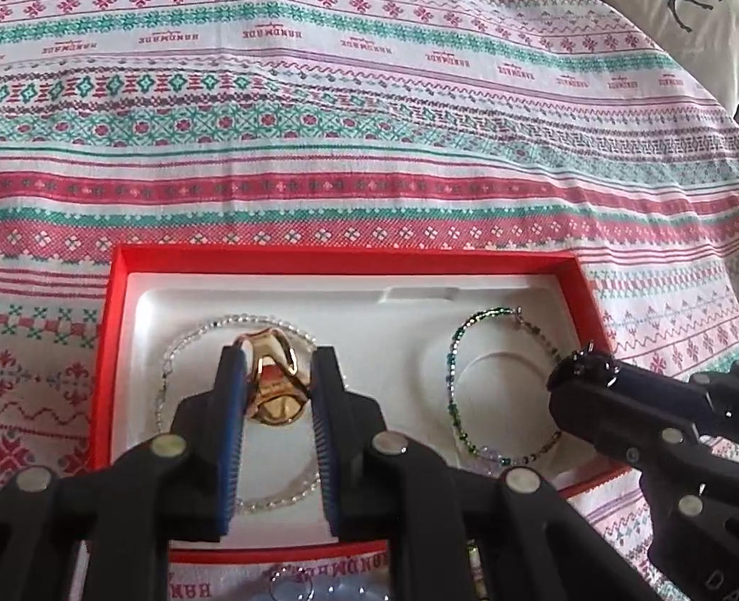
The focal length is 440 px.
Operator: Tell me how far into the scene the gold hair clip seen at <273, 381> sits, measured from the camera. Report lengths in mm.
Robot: 124
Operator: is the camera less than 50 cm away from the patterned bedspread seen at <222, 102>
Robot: Yes.
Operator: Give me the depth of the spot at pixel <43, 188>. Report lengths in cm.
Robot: 15.5
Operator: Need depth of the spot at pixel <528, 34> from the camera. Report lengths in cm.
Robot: 36.2
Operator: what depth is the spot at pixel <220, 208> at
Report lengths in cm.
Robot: 19.4
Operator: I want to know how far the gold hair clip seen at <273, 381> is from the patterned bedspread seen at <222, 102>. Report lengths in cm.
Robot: 15.8
